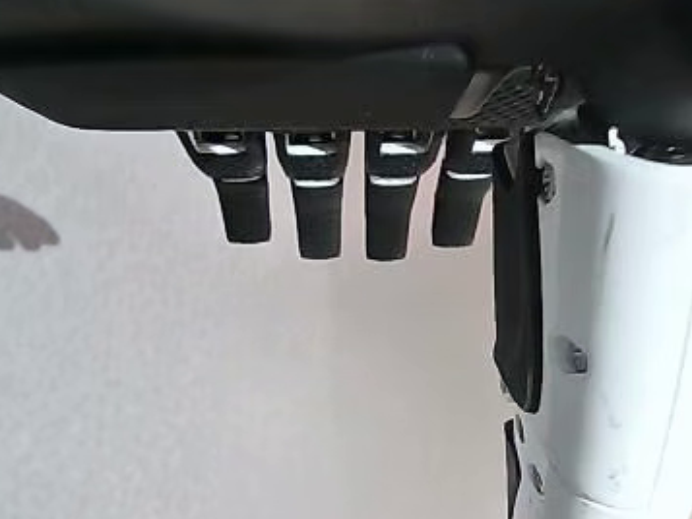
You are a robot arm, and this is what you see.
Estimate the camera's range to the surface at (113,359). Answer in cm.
64.0 centimetres.
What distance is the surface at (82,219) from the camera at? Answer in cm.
62.3 centimetres.
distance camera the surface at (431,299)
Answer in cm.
107.6 centimetres.
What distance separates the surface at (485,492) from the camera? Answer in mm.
1185 millimetres.
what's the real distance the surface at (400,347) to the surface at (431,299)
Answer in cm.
11.8 centimetres.
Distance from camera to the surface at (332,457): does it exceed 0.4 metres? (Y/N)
Y.
